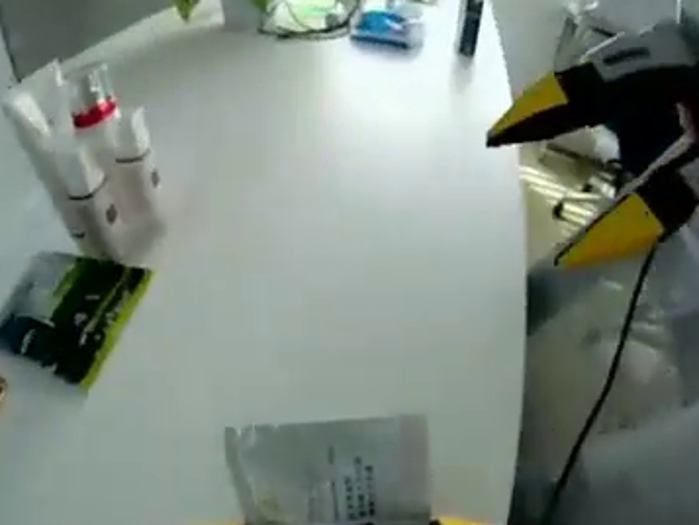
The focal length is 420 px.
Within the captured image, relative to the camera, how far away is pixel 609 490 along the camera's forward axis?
0.183 metres

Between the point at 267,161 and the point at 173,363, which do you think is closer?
the point at 173,363

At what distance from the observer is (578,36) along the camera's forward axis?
155.2cm

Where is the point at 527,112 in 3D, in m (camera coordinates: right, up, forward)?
(0.082, 0.073, 0.173)

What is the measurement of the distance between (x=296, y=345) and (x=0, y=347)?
275mm

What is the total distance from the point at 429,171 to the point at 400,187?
4.8 centimetres

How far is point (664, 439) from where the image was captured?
16.8 centimetres

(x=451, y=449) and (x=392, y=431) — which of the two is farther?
(x=451, y=449)

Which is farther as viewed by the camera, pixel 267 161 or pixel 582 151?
pixel 582 151

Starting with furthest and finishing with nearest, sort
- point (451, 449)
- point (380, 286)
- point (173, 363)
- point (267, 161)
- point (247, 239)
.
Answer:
1. point (267, 161)
2. point (247, 239)
3. point (380, 286)
4. point (173, 363)
5. point (451, 449)

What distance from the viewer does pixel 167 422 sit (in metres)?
0.242

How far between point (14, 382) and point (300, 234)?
0.931 ft

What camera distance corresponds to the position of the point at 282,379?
10.59 inches

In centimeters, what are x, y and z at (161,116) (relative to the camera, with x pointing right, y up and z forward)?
(-27.0, 22.5, 54.2)

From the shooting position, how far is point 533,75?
2001mm

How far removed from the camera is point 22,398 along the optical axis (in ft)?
0.792

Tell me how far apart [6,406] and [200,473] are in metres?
0.187

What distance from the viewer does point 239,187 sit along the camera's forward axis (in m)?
0.413

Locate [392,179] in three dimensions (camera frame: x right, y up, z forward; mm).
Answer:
(45, 88, 429)

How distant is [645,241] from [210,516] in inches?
10.41

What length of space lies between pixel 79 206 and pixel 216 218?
0.132 meters

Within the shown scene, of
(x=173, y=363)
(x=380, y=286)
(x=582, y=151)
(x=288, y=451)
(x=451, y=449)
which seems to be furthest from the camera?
(x=582, y=151)

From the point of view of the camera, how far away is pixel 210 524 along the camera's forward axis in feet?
0.651
